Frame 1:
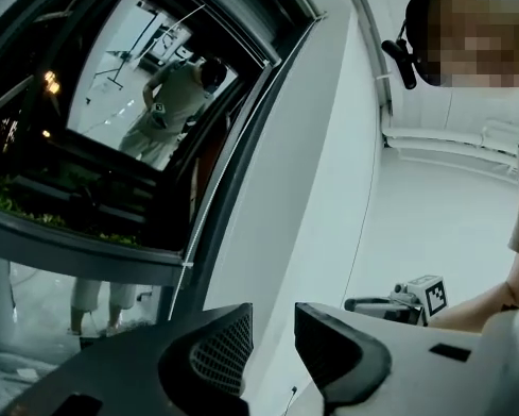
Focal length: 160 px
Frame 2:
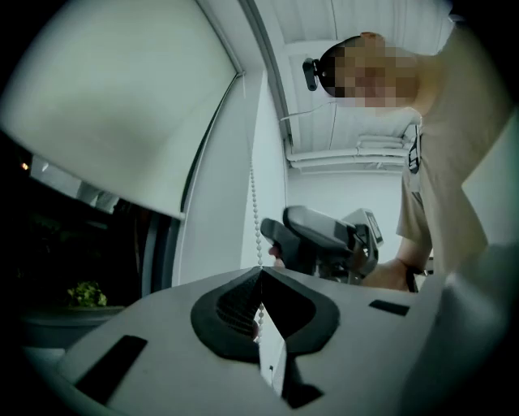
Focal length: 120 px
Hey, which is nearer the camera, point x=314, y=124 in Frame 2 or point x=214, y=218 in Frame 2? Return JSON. {"answer": "point x=214, y=218 in Frame 2"}
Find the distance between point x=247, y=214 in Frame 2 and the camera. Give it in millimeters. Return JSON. {"answer_mm": 298}
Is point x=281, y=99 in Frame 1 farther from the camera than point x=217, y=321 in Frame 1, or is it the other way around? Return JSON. {"answer": "point x=281, y=99 in Frame 1"}
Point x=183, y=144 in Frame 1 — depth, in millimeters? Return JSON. {"answer_mm": 806}
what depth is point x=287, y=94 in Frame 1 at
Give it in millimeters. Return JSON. {"answer_mm": 497}
